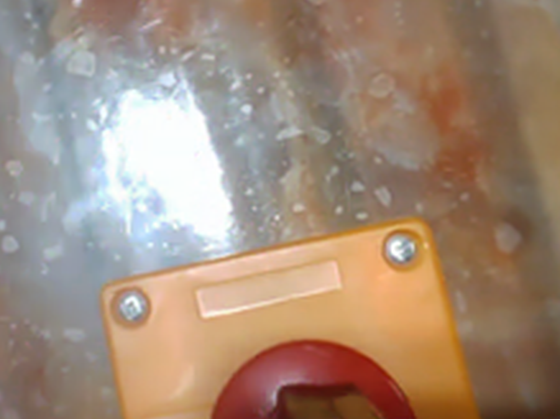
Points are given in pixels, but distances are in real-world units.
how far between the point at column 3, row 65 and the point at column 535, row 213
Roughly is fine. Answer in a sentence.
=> They're about 15 centimetres apart.
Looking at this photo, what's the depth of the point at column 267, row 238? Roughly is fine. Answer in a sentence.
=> Its depth is about 31 centimetres.
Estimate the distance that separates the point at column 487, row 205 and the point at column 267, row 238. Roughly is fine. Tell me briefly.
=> 6 centimetres
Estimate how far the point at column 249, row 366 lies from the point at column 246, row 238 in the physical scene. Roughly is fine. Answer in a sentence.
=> I get 9 centimetres.
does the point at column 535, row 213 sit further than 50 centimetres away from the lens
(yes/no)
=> no
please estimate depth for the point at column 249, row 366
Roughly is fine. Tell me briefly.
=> Maybe 22 centimetres.
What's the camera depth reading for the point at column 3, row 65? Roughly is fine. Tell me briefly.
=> 31 centimetres or so.
